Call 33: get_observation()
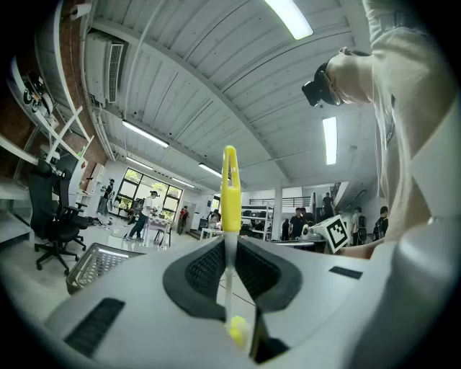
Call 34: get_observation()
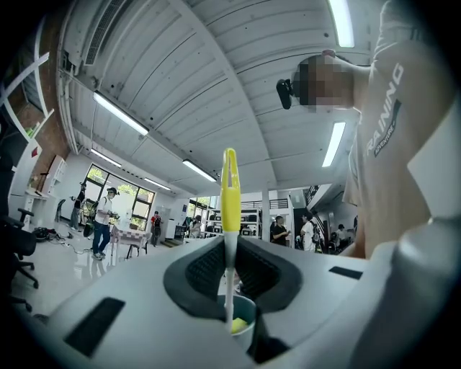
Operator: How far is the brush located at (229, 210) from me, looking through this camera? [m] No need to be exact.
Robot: 0.1
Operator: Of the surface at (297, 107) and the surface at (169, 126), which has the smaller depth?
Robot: surface at (297, 107)
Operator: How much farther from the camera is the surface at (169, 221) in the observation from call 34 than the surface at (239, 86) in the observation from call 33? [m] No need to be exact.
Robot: 3.7
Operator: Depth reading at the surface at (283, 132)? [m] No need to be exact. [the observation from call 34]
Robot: 1.9
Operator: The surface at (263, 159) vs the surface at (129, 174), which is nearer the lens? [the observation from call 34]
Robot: surface at (263, 159)
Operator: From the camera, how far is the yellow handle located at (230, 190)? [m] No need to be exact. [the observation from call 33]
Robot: 0.1
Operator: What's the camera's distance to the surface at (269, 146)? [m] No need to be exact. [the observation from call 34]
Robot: 2.3
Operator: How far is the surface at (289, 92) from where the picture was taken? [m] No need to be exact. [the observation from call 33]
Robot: 1.2
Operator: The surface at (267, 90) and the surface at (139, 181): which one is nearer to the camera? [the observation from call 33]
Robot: surface at (267, 90)
